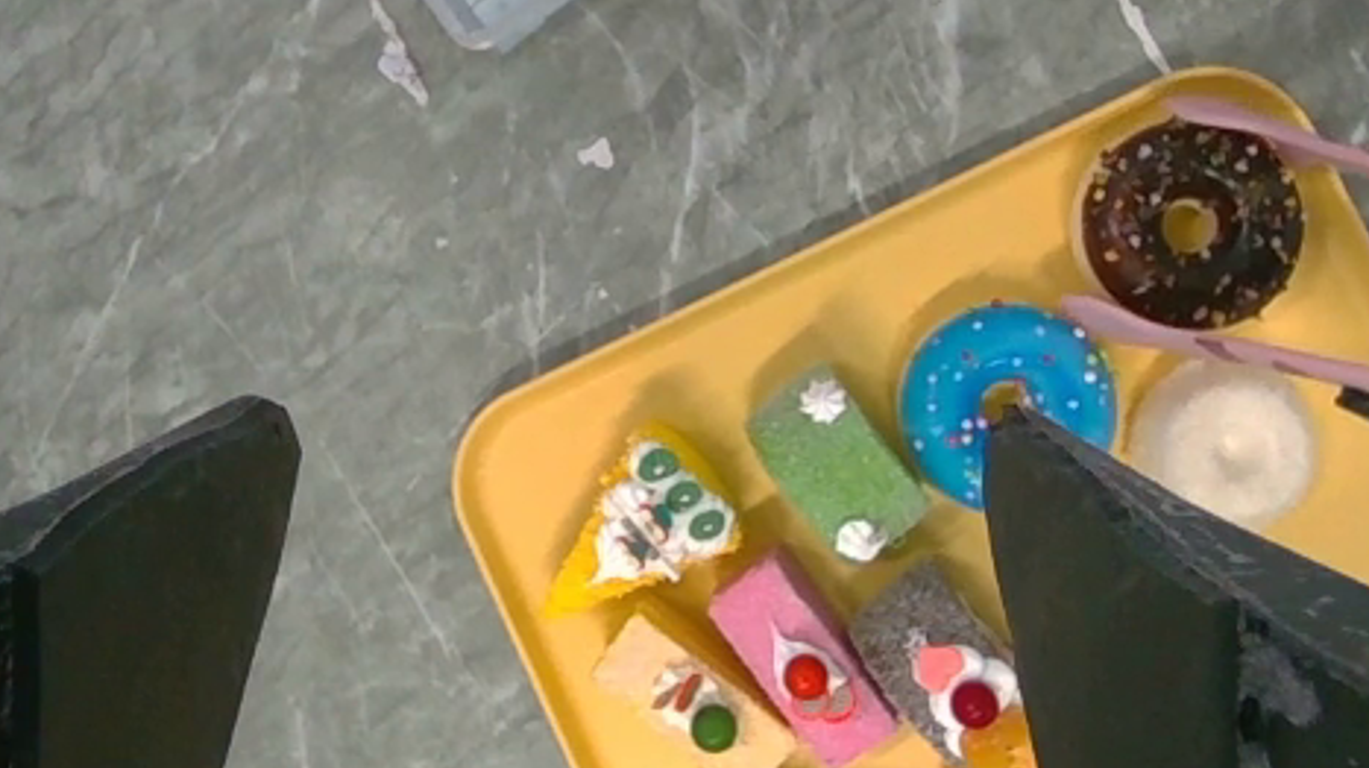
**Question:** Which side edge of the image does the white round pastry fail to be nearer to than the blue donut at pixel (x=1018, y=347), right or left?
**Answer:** Left.

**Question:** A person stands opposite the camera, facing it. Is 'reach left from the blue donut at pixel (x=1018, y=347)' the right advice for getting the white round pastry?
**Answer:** Yes.

